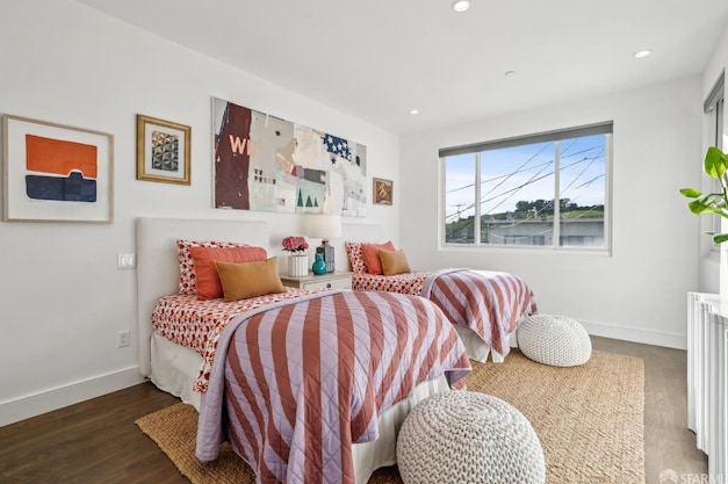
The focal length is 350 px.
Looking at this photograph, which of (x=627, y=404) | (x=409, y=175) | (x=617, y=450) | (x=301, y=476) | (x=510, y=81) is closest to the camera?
(x=301, y=476)

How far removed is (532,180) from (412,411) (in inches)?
149

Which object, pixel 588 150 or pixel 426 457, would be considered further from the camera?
pixel 588 150

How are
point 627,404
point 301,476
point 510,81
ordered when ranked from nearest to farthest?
point 301,476, point 627,404, point 510,81

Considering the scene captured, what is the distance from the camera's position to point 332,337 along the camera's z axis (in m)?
1.44

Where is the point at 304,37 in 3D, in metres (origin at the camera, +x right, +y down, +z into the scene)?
(-0.45, -1.56, 2.67)

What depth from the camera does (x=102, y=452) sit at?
177 cm

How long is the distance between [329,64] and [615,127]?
3075 mm

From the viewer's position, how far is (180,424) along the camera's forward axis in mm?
2011

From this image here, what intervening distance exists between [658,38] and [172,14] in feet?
11.8

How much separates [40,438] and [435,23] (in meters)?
3.50

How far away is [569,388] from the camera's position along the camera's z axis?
8.05 feet

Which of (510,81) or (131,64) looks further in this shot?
(510,81)

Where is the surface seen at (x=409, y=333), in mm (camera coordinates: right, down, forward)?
(223, 451, 1713)

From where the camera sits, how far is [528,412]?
2122 mm

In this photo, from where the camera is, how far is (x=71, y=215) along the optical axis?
7.38ft

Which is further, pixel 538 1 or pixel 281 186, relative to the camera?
pixel 281 186

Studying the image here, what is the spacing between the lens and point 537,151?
437cm

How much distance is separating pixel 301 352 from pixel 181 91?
8.18 feet

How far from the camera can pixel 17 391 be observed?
2072mm

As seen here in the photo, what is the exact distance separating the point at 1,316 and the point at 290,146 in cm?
254

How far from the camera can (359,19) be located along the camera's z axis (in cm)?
244

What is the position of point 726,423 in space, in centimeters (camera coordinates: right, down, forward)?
(133, 66, 127)
